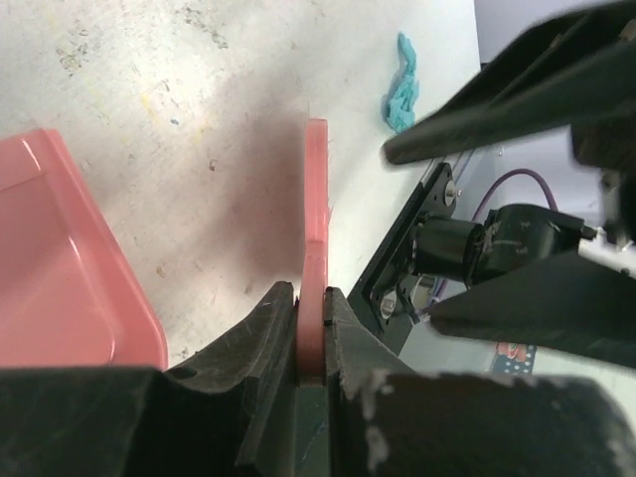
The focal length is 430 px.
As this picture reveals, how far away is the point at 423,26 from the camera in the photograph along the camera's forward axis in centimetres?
39.6

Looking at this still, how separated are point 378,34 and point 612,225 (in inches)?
9.40

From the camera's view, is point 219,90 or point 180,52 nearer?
point 180,52

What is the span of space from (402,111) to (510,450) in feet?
1.194

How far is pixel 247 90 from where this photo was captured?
0.803 feet

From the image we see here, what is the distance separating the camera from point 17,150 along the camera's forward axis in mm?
159

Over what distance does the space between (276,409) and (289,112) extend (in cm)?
21.8

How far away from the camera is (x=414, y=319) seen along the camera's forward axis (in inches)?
18.96

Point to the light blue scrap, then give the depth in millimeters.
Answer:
(402, 83), 367 millimeters

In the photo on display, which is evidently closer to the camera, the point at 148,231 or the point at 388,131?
the point at 148,231

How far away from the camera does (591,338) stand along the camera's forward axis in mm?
144

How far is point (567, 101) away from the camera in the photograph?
117mm

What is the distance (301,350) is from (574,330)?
0.101 m

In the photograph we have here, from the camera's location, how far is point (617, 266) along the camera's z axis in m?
0.174

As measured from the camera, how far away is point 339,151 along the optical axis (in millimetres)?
323

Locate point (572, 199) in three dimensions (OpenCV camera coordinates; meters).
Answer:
(0.393, -0.060, 0.652)

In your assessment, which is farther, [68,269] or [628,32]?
[68,269]

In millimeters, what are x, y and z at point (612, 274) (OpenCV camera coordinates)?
(116, 14, 165)
